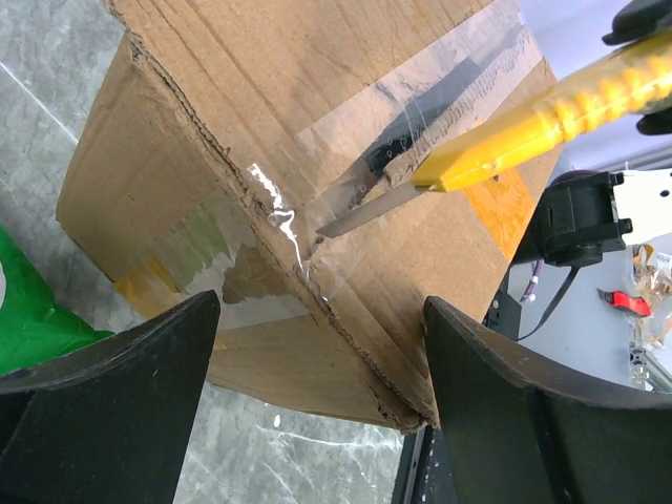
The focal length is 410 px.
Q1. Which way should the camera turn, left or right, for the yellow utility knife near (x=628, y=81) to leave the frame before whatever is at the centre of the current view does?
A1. Left.

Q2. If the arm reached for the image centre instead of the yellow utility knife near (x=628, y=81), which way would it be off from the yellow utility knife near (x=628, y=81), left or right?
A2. Left.

